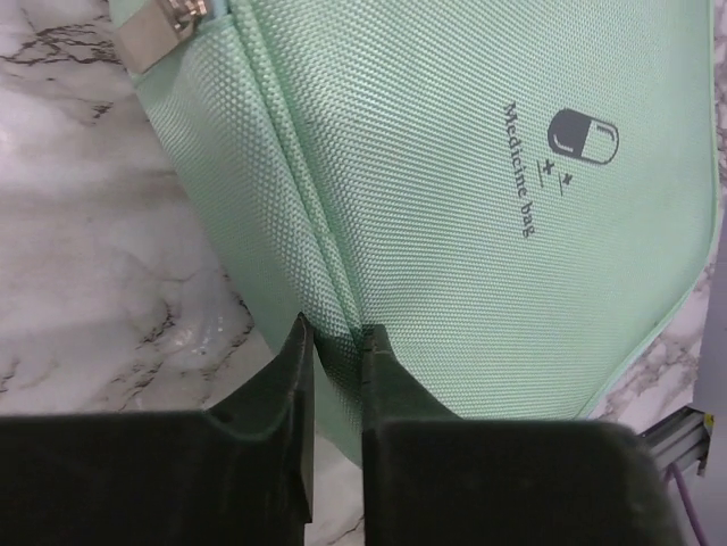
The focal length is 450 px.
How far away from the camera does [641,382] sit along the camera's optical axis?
46.3 cm

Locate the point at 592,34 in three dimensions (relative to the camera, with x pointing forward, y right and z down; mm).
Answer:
(184, 94, -102)

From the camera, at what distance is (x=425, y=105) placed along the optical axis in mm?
142

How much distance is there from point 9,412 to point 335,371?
13.4 centimetres

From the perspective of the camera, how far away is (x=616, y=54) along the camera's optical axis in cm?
19.5

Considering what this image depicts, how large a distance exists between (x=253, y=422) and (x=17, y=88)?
5.70 inches

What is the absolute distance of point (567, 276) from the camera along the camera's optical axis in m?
0.197

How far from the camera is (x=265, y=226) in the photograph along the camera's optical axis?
0.128 meters

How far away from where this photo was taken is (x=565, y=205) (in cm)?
18.9

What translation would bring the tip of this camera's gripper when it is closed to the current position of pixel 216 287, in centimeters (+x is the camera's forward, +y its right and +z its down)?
(4.1, -5.8, -1.5)

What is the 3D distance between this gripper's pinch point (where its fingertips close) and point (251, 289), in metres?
0.039

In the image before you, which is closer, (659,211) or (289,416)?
(289,416)

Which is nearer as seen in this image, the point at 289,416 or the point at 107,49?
the point at 289,416

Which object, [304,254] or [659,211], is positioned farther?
[659,211]

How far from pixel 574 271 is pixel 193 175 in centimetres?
16.2

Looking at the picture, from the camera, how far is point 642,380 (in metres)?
0.464

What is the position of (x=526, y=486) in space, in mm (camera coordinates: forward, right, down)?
(31, 11, 15)

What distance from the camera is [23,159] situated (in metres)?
0.146

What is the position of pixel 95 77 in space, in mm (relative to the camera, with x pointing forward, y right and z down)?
(153, -94, -70)

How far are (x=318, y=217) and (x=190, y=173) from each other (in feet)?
0.162

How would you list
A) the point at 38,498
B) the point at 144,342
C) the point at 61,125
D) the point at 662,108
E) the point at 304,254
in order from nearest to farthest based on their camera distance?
the point at 38,498
the point at 304,254
the point at 61,125
the point at 144,342
the point at 662,108

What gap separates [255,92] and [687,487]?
76.0cm

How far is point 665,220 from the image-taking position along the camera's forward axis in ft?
0.785

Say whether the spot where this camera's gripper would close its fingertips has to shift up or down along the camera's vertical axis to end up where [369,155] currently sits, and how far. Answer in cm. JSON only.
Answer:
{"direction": "up", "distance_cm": 5.6}

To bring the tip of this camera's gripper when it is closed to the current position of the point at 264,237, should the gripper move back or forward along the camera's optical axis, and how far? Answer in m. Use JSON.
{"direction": "back", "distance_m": 0.019}

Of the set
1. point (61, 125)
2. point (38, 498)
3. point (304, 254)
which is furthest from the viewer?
point (61, 125)
